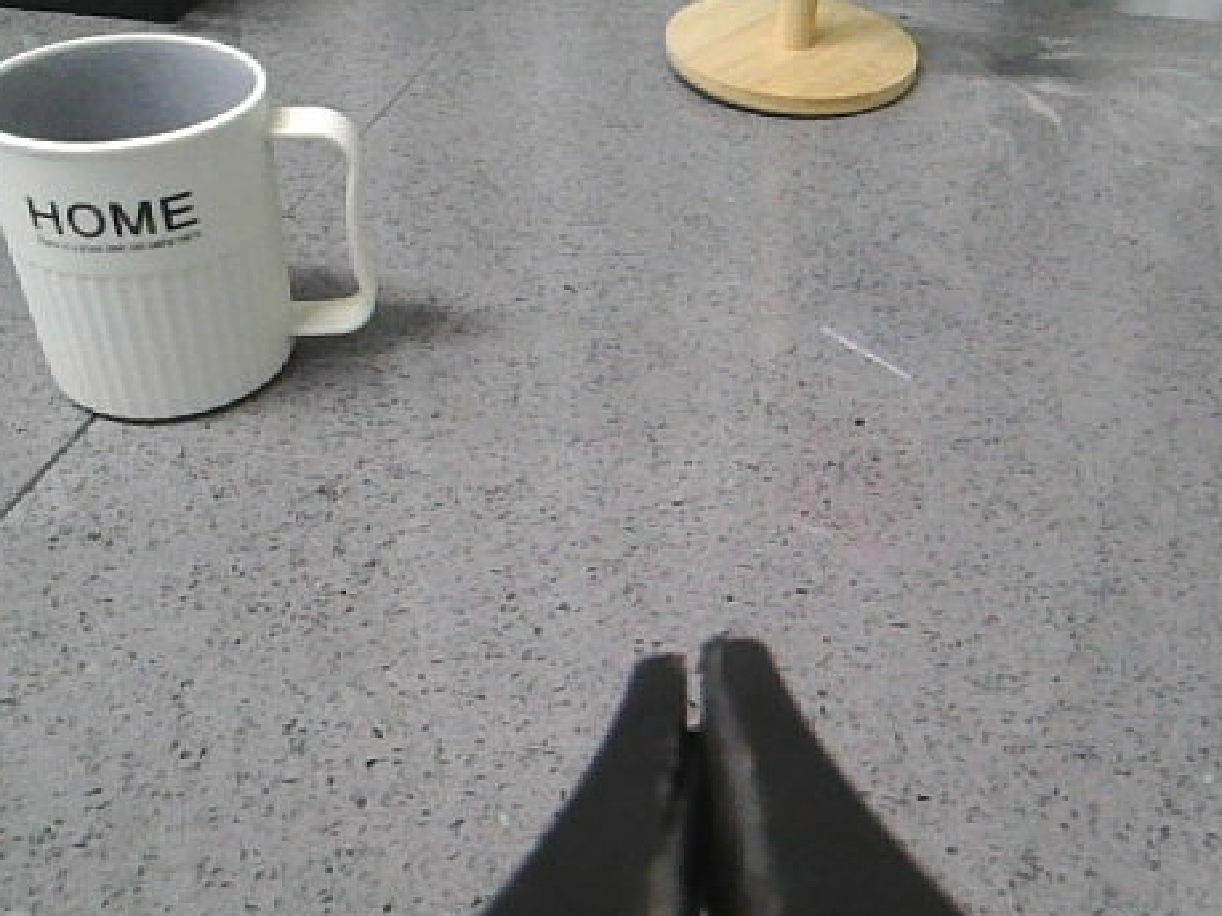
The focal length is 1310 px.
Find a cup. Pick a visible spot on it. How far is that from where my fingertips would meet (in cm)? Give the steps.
Where the fingertips would meet: at (712, 747), depth ≈ 11.7 cm
Cup: at (121, 211), depth ≈ 36.6 cm
Forward = object depth − fingertip depth = 36.6 − 11.7 = 24.9 cm
Right of the fingertips ≈ -15.8 cm
Down from the fingertips ≈ -8.1 cm
Total distance = √(forward² + right² + down²) = √(24.9² + (-15.8)² + (-8.1)²) = 30.6 cm
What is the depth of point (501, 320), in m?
0.47
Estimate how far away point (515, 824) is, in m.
0.30
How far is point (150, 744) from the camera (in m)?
0.32
